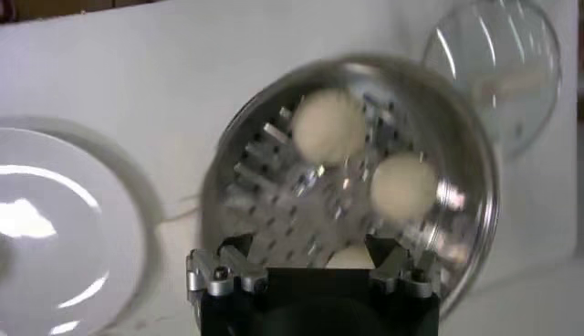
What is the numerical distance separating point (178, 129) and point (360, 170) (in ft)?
0.87

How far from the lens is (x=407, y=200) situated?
315mm

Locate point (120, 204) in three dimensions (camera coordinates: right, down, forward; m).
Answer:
(-0.240, 0.049, 0.409)

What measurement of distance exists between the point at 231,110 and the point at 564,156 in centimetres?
63.2

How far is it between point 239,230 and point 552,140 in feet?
2.00

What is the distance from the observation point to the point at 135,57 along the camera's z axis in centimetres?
40.2

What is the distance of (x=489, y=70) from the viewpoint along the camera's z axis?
0.51m

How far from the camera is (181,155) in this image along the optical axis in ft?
1.43

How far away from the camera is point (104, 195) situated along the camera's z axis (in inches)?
16.10

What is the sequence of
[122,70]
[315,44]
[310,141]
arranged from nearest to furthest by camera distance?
[310,141] < [122,70] < [315,44]

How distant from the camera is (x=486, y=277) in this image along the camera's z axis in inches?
23.35

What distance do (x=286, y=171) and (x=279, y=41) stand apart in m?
0.22

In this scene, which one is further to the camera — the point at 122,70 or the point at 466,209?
the point at 122,70

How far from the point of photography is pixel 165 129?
0.42 metres

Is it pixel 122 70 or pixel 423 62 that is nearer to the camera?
pixel 122 70

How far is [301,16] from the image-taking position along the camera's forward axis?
1.434 ft

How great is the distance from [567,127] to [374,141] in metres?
0.48

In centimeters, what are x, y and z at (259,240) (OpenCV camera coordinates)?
(-3.9, 7.8, 32.6)

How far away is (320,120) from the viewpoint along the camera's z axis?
27.6cm

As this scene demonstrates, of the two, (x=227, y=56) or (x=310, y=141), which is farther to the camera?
(x=227, y=56)

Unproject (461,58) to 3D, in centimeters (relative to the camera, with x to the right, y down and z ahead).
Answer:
(28.0, -18.6, 50.0)

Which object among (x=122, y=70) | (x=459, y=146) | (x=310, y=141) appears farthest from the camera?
(x=122, y=70)

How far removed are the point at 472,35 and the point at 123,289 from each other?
0.68 meters
